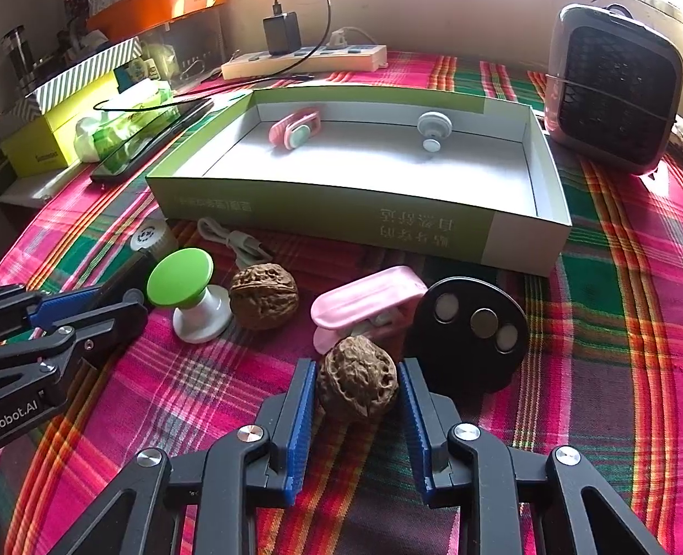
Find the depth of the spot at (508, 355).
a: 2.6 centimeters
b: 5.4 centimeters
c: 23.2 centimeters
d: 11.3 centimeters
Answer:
d
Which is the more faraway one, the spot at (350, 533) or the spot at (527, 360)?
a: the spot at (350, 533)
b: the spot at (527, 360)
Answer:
b
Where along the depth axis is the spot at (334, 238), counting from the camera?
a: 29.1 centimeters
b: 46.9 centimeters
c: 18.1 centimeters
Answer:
c
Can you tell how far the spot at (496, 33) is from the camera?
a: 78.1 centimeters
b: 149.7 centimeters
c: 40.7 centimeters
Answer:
c
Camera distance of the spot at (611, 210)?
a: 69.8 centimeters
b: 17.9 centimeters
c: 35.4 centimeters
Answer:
b
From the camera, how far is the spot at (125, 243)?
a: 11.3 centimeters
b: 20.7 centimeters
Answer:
b
